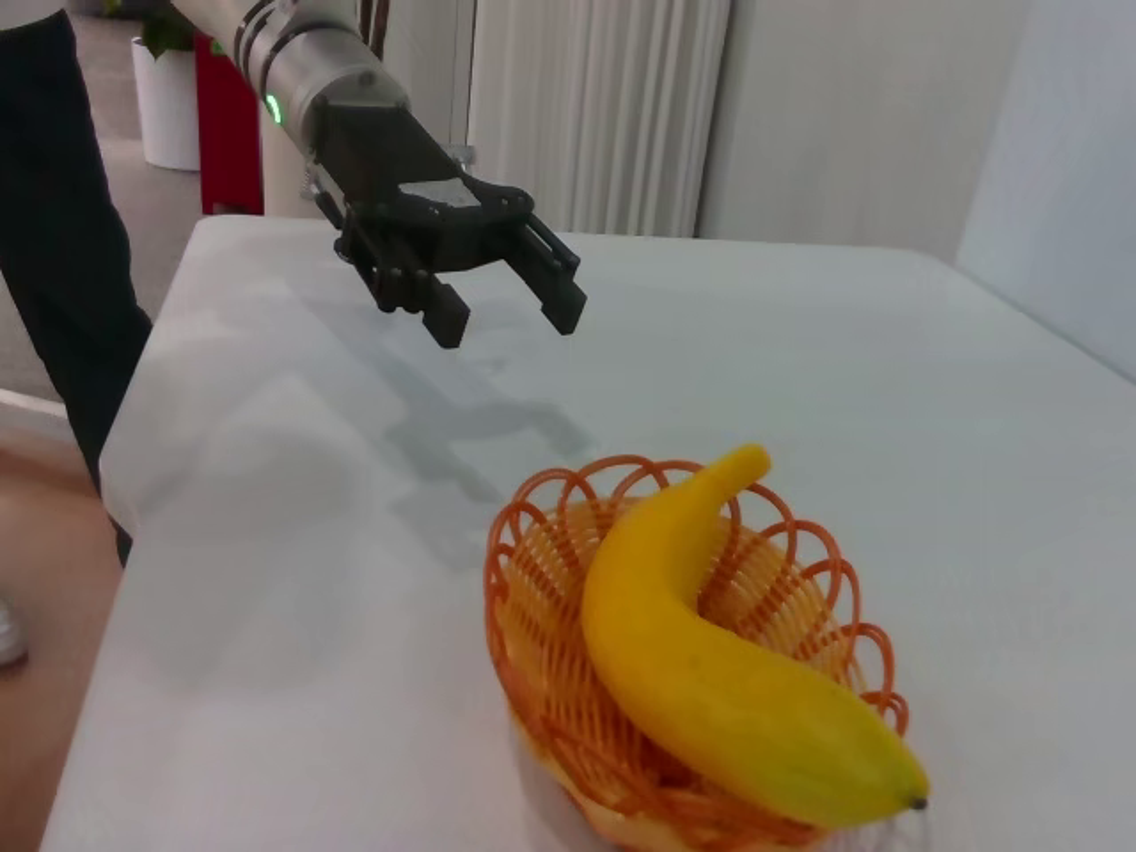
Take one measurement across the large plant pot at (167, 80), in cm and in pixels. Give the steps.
Actual size: about 34.9 cm
Opposite edges: (163, 55), (174, 168)
Size in the image = sqrt((174 - 163)^2 + (168 - 55)^2) = 114 px
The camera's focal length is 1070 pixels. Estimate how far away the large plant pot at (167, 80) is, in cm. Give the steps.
Depth = focal length * actual size / size in the image = 1070 * 34.9 / 114 = 327.6 cm
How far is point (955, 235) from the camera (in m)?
0.963
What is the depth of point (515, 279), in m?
0.767
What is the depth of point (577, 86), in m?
1.764
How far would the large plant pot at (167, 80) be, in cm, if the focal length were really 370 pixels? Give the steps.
Depth = focal length * actual size / size in the image = 370 * 34.9 / 114 = 113.3 cm
